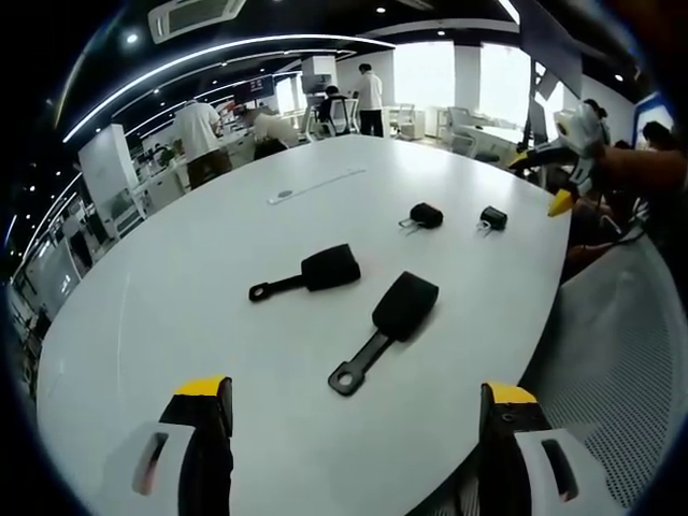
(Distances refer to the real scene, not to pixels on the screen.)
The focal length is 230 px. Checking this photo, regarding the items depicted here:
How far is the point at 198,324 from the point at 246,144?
2.561 metres

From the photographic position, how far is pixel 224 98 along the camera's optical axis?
2424mm

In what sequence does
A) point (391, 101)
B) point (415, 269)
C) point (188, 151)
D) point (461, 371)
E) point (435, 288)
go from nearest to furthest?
point (461, 371), point (435, 288), point (415, 269), point (188, 151), point (391, 101)

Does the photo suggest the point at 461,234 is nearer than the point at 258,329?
No

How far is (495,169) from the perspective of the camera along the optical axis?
2.169ft

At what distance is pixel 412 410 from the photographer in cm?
18.5

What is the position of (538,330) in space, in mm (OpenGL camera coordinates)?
(244, -75, -222)

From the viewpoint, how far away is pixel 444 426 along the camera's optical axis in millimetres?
168

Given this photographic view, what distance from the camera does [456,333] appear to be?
24.0cm

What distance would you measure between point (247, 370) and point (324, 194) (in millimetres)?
426

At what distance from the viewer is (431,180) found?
55.5cm

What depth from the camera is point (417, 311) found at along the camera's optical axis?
239 millimetres

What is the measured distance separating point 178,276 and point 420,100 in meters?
4.823

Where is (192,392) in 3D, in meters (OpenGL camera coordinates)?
(-0.070, -0.052, -0.071)

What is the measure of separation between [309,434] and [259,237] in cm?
35.4

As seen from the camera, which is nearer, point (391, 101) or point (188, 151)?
point (188, 151)

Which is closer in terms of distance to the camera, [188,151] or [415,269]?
[415,269]

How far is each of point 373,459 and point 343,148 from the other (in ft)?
3.221

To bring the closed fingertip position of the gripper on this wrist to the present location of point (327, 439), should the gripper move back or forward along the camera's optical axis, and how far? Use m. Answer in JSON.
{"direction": "forward", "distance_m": 0.055}

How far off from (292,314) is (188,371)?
0.166 m

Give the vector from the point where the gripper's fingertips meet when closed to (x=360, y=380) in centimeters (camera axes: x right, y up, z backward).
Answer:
(0.3, -4.7, -9.4)

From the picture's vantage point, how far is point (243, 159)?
7.153ft

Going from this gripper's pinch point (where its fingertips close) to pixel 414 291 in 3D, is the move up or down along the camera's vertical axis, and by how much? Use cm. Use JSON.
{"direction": "up", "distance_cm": 3.8}

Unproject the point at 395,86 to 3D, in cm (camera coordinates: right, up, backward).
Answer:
(82.2, 372.6, -333.3)

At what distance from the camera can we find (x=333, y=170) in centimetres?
64.5

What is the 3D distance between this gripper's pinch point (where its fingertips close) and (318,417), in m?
0.113

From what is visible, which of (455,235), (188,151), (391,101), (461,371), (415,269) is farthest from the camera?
(391,101)
